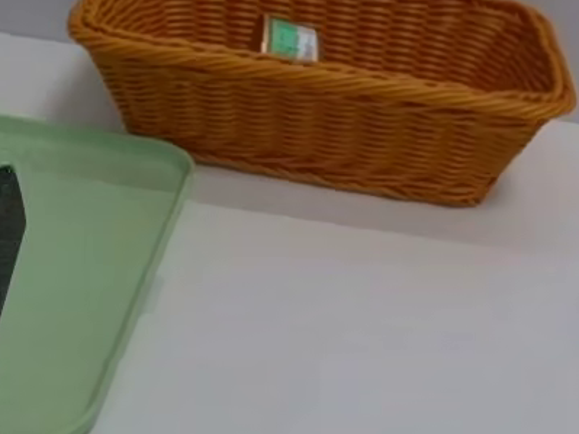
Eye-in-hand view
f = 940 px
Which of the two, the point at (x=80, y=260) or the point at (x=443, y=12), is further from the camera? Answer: the point at (x=443, y=12)
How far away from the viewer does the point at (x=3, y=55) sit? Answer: about 69.2 centimetres
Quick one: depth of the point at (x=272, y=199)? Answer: about 56.1 centimetres
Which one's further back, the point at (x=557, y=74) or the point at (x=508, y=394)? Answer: the point at (x=557, y=74)
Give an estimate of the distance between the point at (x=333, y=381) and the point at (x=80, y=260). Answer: about 14.6 centimetres
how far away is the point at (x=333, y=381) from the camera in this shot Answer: about 42.6 centimetres
